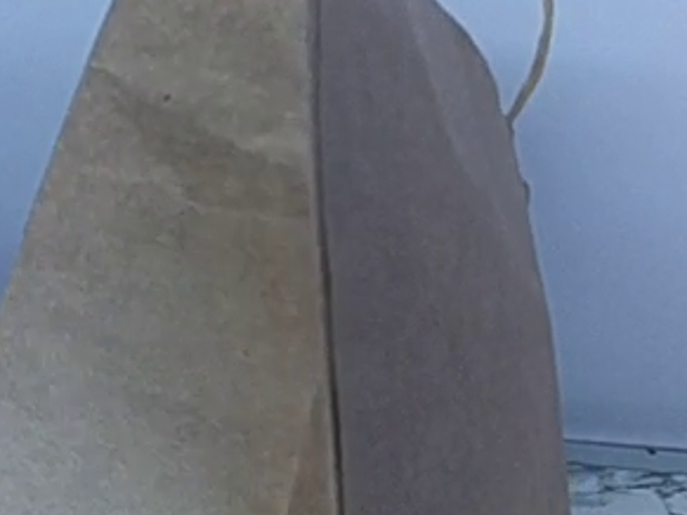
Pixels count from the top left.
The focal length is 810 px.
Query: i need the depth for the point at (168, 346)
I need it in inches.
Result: around 5.5 inches
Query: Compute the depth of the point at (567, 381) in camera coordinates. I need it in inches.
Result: around 21.1 inches
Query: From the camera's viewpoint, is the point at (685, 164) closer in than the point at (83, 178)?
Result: nope
